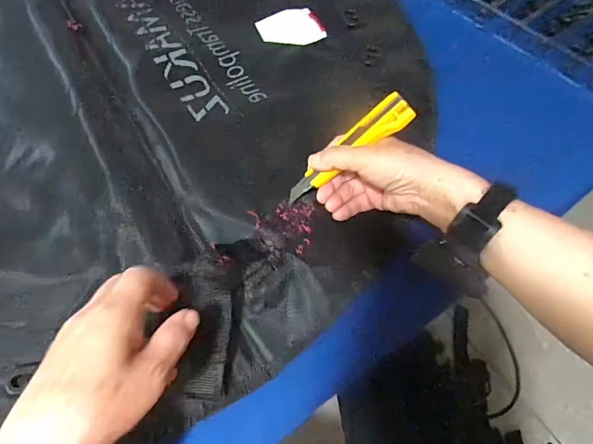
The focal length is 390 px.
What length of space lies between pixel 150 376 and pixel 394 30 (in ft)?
1.803

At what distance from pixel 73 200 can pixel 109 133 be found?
0.344 feet

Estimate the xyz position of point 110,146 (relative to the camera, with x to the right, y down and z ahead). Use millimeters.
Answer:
(-237, -97, 503)

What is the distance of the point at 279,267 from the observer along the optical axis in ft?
1.321

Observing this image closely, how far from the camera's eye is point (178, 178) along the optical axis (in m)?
0.475

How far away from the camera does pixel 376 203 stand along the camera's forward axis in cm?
43.5

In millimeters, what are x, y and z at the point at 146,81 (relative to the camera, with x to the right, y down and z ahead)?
(-208, -194, 547)

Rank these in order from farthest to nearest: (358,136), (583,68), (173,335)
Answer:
(583,68) → (358,136) → (173,335)

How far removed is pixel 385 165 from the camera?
37.4 cm

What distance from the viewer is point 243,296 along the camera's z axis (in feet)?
1.304

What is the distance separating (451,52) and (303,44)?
0.244 meters

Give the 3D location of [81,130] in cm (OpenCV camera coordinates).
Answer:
(-28.4, -12.1, 52.1)

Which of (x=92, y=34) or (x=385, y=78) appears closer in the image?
(x=385, y=78)

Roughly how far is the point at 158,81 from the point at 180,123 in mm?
83

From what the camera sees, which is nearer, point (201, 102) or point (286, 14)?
point (201, 102)

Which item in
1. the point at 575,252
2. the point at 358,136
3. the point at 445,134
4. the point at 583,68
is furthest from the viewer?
the point at 445,134

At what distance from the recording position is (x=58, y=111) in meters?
0.541

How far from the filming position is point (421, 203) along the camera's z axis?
37.2 cm

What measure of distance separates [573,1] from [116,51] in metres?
0.686

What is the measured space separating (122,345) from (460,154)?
0.605 m

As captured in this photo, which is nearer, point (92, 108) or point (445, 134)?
point (92, 108)

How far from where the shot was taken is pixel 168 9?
62.0cm

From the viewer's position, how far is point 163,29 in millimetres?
591
